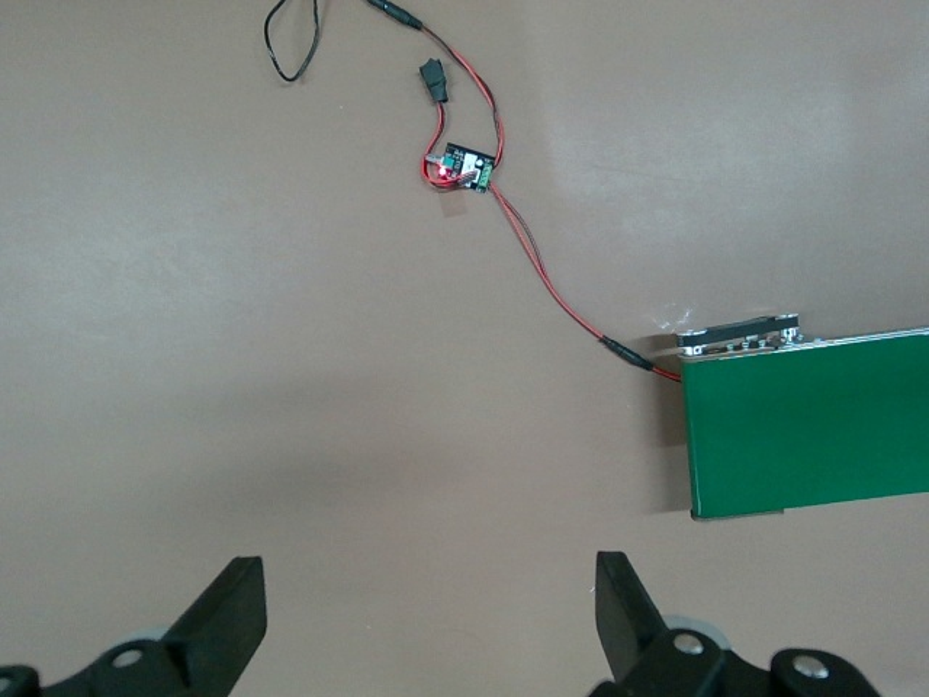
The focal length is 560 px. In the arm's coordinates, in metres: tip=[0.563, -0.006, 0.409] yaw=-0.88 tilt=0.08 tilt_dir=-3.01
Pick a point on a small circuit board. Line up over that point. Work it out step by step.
Small circuit board: at (462, 160)
Going straight down, the gripper lands at: (476, 352)
Error right in the image ≈ -0.010 m
Error up in the image ≈ 0.187 m
Image right, in the arm's axes = (cos(yaw), sin(yaw)) = (cos(-0.88), sin(-0.88)) = (0.637, -0.771)
Image up, in the arm's axes = (-sin(yaw), cos(yaw)) = (0.771, 0.637)
Move = error right × image right + error up × image up = -0.010 × (0.637, -0.771) + 0.187 × (0.771, 0.637) = (0.138, 0.127) m
New position = tip + move = (0.563, -0.006) + (0.138, 0.127) = (0.701, 0.121) m
Length of the move = √(0.138² + 0.127²) = 0.188 m
Lined up already (within 0.02 m)? 0.188 ≥ 0.02, so no
